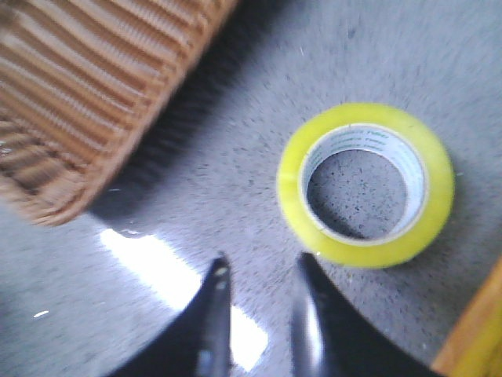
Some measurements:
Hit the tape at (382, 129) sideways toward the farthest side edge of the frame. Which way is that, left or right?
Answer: left
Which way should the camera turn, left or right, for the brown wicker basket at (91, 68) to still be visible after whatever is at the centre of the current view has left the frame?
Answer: left
